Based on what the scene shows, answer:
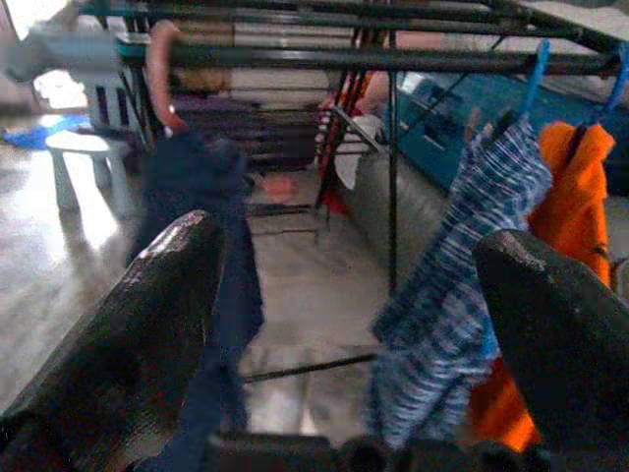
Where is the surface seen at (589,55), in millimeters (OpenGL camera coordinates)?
(239, 153, -342)

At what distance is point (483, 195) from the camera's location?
38.0cm

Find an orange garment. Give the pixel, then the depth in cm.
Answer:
(580, 197), 38.5 cm

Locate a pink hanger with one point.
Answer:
(162,69)

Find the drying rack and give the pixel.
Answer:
(393, 59)

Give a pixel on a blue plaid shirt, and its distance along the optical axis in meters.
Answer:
(462, 296), 0.369 meters

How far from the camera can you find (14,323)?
3.497 feet

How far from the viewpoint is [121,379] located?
0.195 feet

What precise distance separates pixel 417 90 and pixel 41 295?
1.205 m

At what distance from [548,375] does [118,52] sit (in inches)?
10.55

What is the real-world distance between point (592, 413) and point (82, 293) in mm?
1341

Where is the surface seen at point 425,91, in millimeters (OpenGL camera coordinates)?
(274, 346, -973)

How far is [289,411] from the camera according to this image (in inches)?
35.23

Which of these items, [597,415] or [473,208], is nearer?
[597,415]

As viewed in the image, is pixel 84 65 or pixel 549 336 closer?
pixel 549 336

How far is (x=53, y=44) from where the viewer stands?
0.225m

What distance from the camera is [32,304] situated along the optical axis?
1.127 meters

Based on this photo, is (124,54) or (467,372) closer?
(124,54)

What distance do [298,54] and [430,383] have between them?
31.8 cm

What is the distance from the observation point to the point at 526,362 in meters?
0.081

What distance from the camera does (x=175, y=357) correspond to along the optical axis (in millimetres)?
72
